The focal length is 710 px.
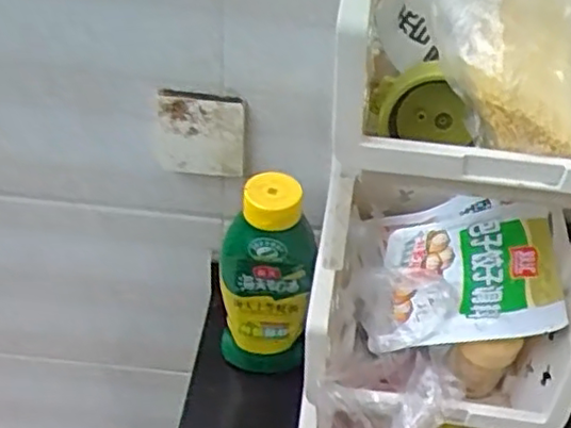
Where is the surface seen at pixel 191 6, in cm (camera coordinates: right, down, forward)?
(-8.2, -18.1, 62.2)

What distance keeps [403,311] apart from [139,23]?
0.343 meters

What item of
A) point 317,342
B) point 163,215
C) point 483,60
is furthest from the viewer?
point 163,215

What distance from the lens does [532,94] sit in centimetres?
35.6

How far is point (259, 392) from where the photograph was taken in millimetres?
755

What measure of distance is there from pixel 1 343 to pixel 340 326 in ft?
1.999

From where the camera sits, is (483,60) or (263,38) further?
(263,38)

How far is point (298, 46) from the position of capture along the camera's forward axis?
26.55 inches

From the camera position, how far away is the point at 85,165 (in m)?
0.754

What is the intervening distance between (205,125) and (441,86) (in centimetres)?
33.0

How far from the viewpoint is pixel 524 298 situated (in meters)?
0.523

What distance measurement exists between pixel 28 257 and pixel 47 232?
0.186 ft

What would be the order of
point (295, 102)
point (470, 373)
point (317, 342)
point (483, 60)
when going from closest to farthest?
point (483, 60) < point (317, 342) < point (470, 373) < point (295, 102)

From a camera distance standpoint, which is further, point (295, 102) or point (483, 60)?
point (295, 102)

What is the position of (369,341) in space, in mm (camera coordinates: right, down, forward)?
(68, 104, 575)

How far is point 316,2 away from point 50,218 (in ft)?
1.305

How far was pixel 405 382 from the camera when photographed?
0.530m

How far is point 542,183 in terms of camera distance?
1.200ft

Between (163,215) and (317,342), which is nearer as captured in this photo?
(317,342)

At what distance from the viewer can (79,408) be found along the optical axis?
107.9 centimetres

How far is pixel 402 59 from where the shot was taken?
19.24 inches

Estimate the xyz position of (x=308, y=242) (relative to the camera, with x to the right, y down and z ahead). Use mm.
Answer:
(21, 26, 653)

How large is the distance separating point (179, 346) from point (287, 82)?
422 mm
